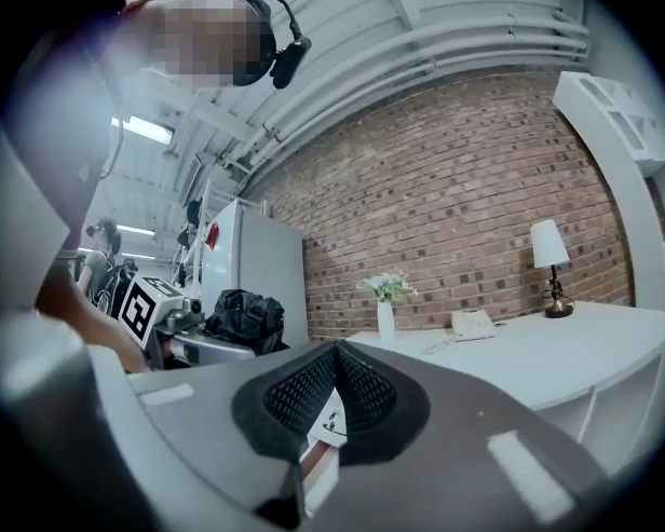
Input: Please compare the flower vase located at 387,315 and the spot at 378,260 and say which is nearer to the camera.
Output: flower vase located at 387,315
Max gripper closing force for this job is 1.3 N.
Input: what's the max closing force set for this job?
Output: The max closing force is 1.3 N.
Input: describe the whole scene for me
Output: A gripper with dark textured pads fills the bottom of a fisheye view, with a white table behind it holding a vase of flowers, a pale boxy object and a lamp. A brick wall runs along the back, with a pale cabinet and a black bundle to the left. A person with a blurred face leans in at the upper left, and another person is visible further back.
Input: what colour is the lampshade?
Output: The lampshade is white.
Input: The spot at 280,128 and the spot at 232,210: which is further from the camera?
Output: spot at 280,128
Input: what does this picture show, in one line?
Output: A fisheye view over a gripper's dark pads toward a white table with a lamp and flowers against a brick wall, with people on the left.
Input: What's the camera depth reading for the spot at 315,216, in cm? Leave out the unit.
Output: 125.5
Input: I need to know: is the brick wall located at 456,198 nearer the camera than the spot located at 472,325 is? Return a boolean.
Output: False
